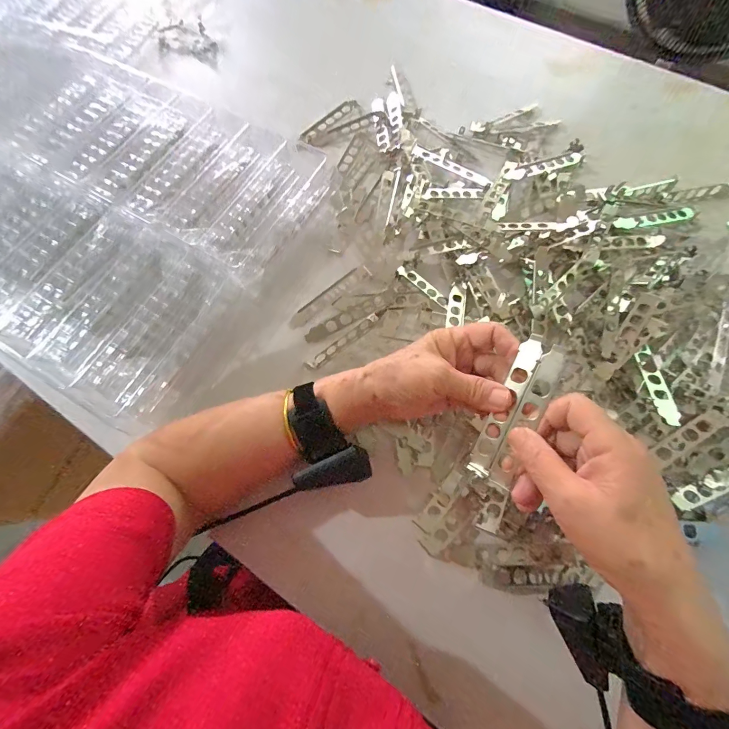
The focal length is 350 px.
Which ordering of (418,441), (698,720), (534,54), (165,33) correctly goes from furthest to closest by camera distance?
(165,33), (534,54), (418,441), (698,720)

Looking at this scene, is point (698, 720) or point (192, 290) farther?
point (192, 290)

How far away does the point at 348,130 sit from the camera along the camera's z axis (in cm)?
54.3

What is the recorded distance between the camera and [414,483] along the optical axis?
1.211ft

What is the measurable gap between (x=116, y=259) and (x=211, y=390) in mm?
180

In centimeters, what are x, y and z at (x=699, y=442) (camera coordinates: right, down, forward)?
(33.2, 7.7, 35.0)

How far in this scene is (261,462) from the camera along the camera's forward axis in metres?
0.32

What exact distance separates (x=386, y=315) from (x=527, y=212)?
0.771 feet

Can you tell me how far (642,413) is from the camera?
0.37 m

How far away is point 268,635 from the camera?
0.23 meters

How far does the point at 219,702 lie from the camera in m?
0.20

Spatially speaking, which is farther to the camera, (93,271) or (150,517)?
(93,271)

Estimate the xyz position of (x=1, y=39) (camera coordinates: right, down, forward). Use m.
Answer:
(-0.602, -0.539, 0.585)

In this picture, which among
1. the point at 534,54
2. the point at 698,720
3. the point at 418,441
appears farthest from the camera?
the point at 534,54

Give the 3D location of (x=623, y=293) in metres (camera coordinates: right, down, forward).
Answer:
(0.303, -0.084, 0.413)

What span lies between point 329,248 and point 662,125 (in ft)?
1.78

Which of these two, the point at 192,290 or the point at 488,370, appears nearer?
the point at 488,370

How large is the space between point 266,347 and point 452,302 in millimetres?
229

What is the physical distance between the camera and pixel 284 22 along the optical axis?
0.64 metres

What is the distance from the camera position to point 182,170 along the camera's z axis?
41.6 cm

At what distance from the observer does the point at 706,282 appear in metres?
0.42

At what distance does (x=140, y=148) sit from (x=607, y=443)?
568mm

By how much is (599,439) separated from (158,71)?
851mm
